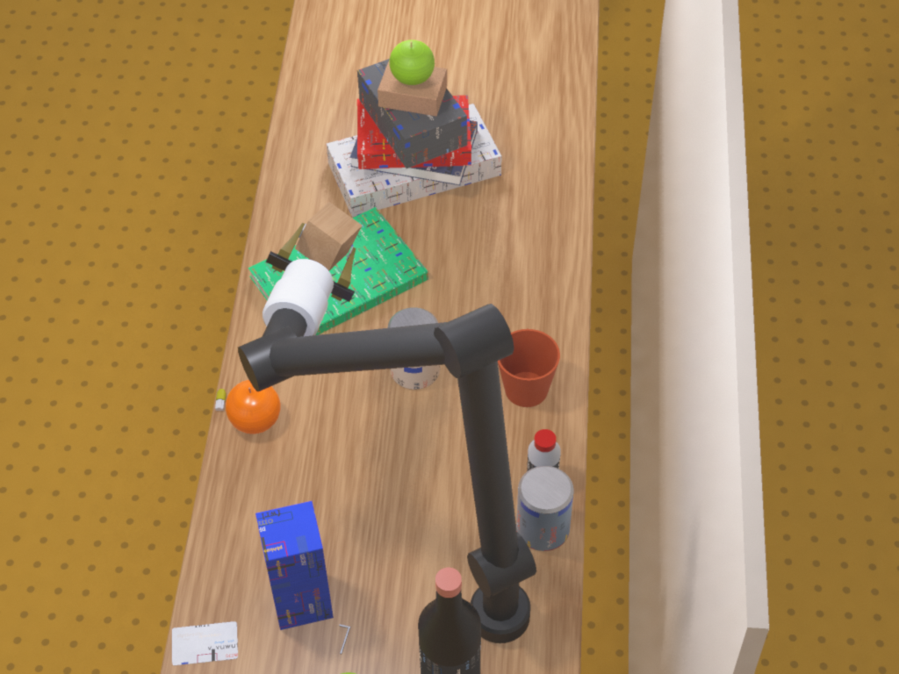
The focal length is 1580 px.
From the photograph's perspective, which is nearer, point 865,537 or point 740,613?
point 740,613

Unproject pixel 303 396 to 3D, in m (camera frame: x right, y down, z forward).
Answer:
(-0.215, 0.087, 2.326)

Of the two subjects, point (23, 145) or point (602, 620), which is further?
point (23, 145)

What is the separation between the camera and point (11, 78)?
12.941 ft

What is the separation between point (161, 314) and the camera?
3493mm

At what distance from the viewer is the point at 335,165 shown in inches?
100.02

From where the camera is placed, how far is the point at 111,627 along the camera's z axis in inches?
119.59

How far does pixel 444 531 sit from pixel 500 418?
0.442m

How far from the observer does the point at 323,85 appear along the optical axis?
8.906 ft

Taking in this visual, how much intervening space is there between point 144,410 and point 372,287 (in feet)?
3.561

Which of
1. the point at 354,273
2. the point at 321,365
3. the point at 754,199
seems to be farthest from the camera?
the point at 754,199

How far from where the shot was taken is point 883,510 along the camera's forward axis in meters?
3.175

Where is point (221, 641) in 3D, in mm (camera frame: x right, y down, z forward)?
(-302, 403, 2091)

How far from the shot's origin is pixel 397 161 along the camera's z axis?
8.174 feet

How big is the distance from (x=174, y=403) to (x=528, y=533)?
1.403 metres

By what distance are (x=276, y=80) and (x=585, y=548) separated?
1499mm

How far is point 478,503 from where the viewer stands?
74.25 inches

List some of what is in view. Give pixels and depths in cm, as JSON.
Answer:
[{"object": "can", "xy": [544, 507], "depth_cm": 208.1}, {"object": "cup", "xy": [529, 367], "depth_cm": 233.6}]
